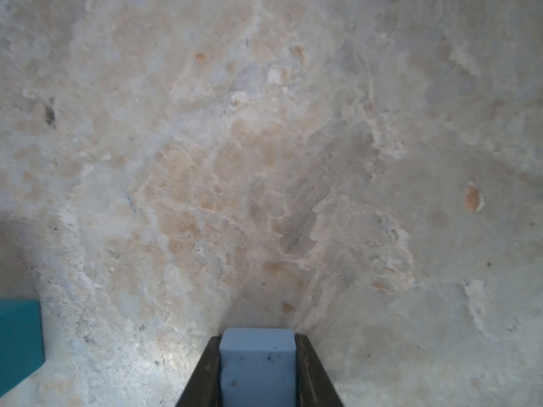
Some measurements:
estimated 3D distance, pixel (508,39) to the light blue block seen at (257,370)	15.1 cm.
spatial distance pixel (265,65) to pixel (64,352)	14.5 cm.
distance pixel (386,211) to pixel (121,168)	11.2 cm.
measured depth of the light blue block seen at (257,370)	7.8 cm.
pixel (121,168) depth (from camera)	9.3 cm.
Distance (pixel (34,282), pixel (215,253))	8.1 cm.
estimated depth of pixel (265,65)	9.5 cm.
pixel (508,39) range from camera	9.9 cm.
